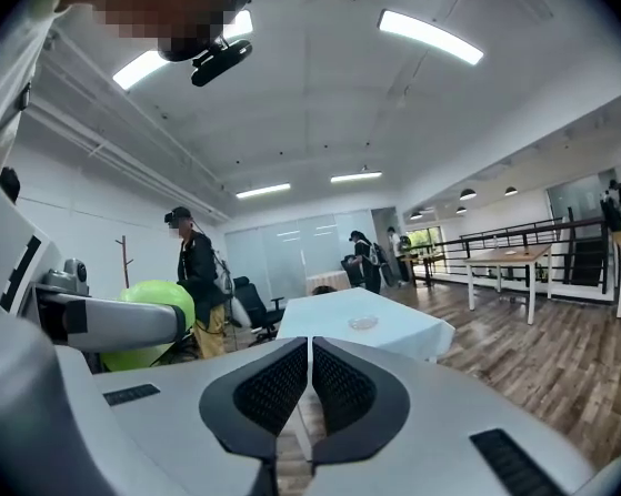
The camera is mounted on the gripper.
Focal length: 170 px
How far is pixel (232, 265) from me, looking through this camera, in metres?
Its depth is about 4.396 m.

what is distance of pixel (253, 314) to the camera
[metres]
2.121 m.

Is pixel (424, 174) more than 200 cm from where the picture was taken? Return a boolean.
true

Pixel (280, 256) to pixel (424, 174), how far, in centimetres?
416.9 cm

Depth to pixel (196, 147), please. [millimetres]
Depth: 2623 mm.

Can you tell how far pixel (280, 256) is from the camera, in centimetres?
That's 442.8 cm.

